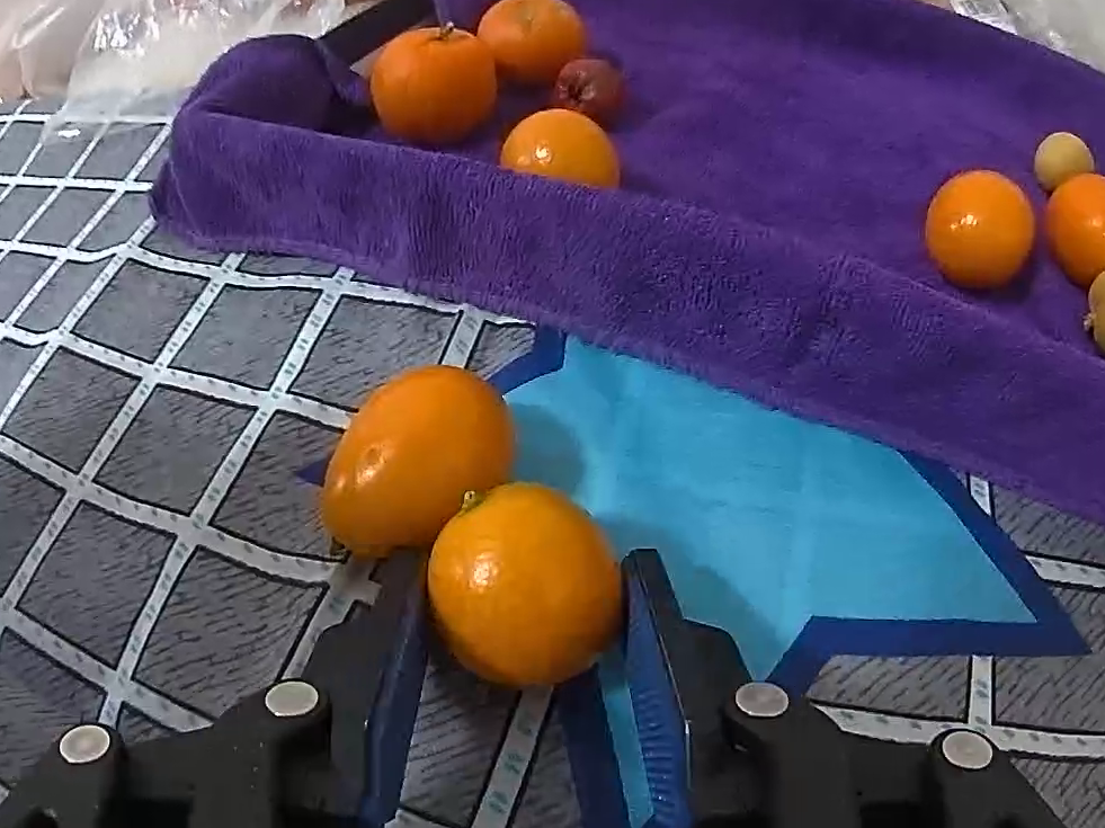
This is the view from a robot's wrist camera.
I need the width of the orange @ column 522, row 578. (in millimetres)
31 mm.
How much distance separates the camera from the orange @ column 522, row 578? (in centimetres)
10 cm.
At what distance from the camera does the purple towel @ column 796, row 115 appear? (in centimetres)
22 cm.
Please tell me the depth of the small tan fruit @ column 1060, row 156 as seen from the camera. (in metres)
0.18 m.
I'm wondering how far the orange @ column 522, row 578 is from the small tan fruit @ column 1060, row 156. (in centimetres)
23 cm.
